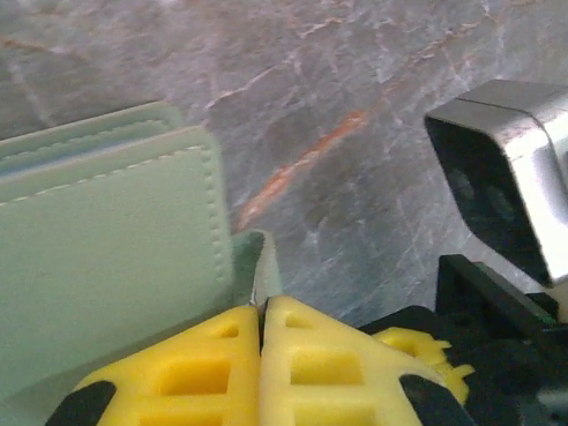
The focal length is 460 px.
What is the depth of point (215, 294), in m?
0.093
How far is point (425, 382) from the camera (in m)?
0.061
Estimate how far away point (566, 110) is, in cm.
9.4
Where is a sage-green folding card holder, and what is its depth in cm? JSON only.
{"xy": [55, 247], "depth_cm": 8.0}
